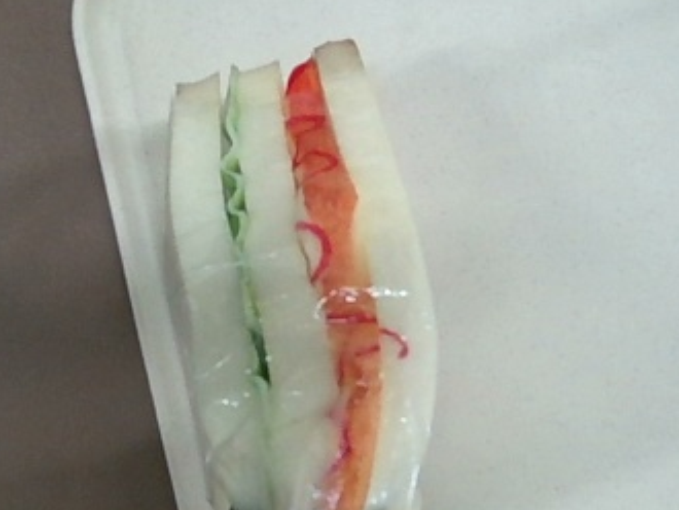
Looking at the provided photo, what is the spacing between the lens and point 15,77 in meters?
0.240

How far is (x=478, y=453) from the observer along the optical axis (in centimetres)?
25.1

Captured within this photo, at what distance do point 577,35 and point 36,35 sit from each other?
0.160 meters

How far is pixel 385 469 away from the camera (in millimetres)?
142

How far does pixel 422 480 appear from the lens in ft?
0.826

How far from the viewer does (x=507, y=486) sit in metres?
0.252

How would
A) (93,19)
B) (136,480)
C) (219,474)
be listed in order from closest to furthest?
(219,474) < (93,19) < (136,480)

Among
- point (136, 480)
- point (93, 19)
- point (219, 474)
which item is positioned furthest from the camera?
point (136, 480)

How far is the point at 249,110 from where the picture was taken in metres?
0.172

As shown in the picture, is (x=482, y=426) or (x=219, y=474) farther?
(x=482, y=426)

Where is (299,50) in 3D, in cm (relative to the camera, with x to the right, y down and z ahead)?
(-1.1, -6.0, 23.6)

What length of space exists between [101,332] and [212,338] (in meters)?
0.107

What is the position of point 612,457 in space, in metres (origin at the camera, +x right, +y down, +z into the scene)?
(0.088, 0.065, 0.251)

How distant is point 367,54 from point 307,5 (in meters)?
0.022

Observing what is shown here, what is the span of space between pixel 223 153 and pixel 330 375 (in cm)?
5.5

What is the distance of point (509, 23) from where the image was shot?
0.234 metres

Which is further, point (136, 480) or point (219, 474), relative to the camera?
point (136, 480)

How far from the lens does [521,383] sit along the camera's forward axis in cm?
24.8

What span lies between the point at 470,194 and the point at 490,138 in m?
0.018

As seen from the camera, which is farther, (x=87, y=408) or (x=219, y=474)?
(x=87, y=408)

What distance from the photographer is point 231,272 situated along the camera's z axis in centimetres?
15.7

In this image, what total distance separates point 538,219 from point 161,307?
11.8cm

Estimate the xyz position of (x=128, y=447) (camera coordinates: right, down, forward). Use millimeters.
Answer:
(-66, 61, 255)
